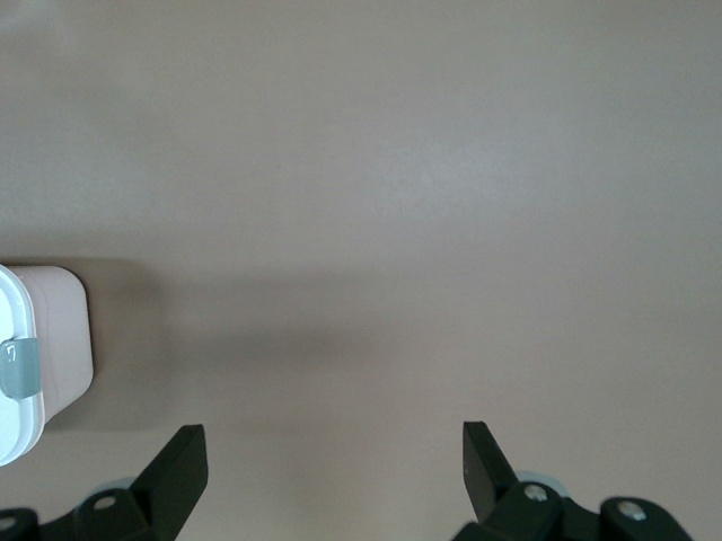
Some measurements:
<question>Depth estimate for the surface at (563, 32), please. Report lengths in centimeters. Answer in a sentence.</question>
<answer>The scene depth at the surface at (563, 32) is 55.0 cm.</answer>
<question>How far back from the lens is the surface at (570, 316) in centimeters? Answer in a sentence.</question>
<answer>The range from the camera to the surface at (570, 316) is 59.6 cm.</answer>
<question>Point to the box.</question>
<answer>(35, 349)</answer>
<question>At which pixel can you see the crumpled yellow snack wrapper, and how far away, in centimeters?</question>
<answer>I can't answer that: there isn't a crumpled yellow snack wrapper in the photo.</answer>
